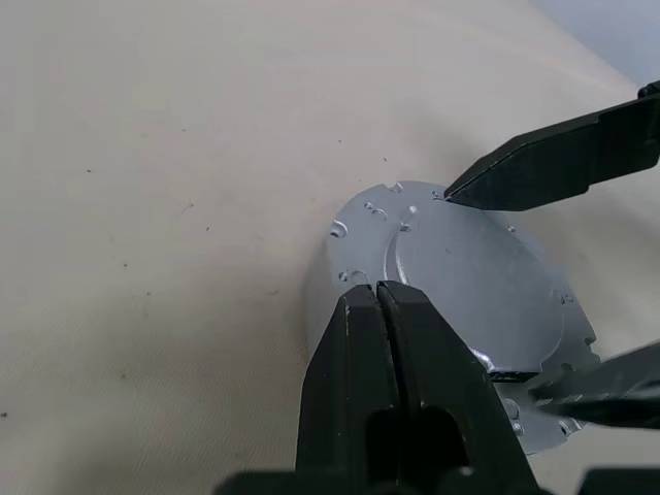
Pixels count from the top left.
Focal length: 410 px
(1) What distance is pixel [494, 187] from the camera at?
Solution: around 5.7 inches
(2) what depth is pixel [78, 308] at
Solution: around 4.5 inches
(3) Which is further off, pixel [338, 15] or pixel [129, 422]?
Solution: pixel [338, 15]
(4) Estimate depth: pixel [468, 327].
Solution: around 4.6 inches
(5) Identify the one closer to the camera: pixel [243, 344] or pixel [70, 406].
Solution: pixel [70, 406]
(6) need distance pixel [243, 344] to pixel [78, 308]
Solution: around 1.9 inches
